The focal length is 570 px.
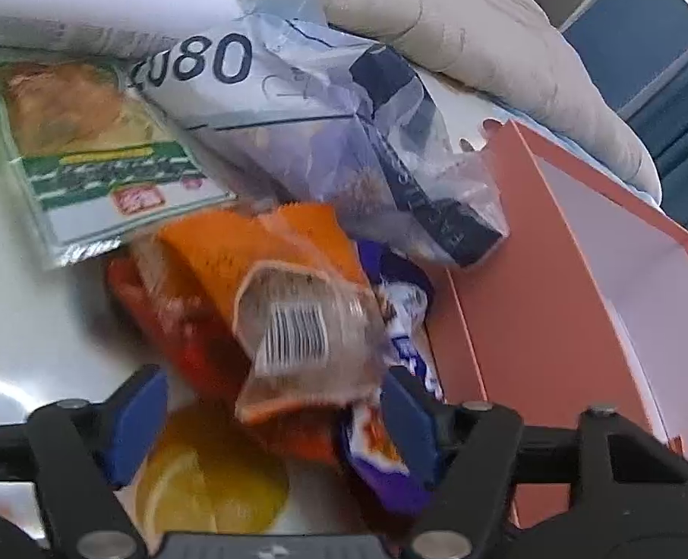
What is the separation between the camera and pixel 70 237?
218mm

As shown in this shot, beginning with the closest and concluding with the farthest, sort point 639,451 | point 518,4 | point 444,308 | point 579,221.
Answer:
point 639,451, point 444,308, point 579,221, point 518,4

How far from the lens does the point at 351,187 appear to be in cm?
28.9

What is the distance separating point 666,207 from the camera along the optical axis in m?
2.112

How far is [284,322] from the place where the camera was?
0.198m

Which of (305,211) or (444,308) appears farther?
(444,308)

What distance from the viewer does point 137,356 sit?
24.0 centimetres

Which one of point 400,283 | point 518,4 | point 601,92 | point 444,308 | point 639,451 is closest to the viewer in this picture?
point 639,451

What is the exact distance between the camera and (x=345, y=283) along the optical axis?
23.1 centimetres

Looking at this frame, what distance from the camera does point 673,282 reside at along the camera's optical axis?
1.685 ft

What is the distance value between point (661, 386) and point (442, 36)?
44.3cm

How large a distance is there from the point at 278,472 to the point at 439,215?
0.159m

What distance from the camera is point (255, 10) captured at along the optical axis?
0.400 metres

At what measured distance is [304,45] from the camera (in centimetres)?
30.5

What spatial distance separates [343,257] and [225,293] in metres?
0.069

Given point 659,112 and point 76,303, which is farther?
point 659,112

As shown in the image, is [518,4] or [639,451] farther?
[518,4]

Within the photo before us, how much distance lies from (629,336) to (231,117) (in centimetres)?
46.8

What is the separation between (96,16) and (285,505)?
28.8 centimetres

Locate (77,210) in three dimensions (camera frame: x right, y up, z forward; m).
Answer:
(-0.115, 0.030, 0.227)

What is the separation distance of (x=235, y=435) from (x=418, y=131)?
196 millimetres

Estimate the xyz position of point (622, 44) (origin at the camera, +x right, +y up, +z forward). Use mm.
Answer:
(911, 723, 1549)

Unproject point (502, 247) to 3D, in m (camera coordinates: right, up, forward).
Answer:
(0.094, 0.018, 0.328)
